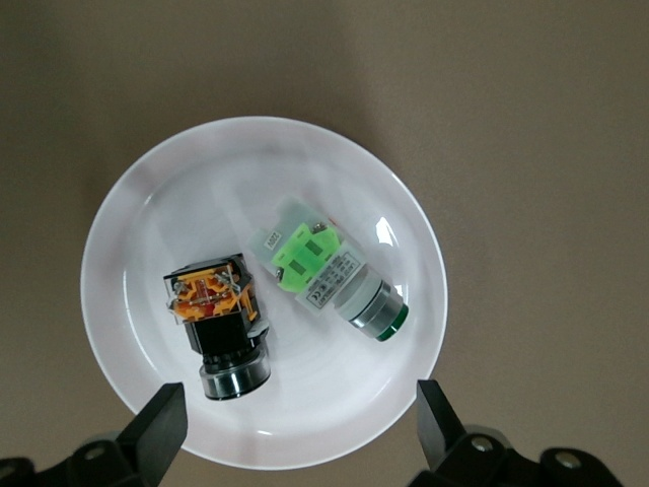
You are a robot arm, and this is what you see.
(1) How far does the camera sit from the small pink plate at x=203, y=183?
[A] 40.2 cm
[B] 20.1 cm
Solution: B
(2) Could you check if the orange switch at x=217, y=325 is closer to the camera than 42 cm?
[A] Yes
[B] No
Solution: A
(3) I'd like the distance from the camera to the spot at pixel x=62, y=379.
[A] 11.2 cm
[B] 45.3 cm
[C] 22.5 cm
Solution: C
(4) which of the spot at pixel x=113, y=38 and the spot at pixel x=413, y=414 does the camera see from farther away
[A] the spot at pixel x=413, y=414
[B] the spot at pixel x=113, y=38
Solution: A
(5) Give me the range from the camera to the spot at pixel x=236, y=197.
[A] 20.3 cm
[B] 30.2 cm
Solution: A
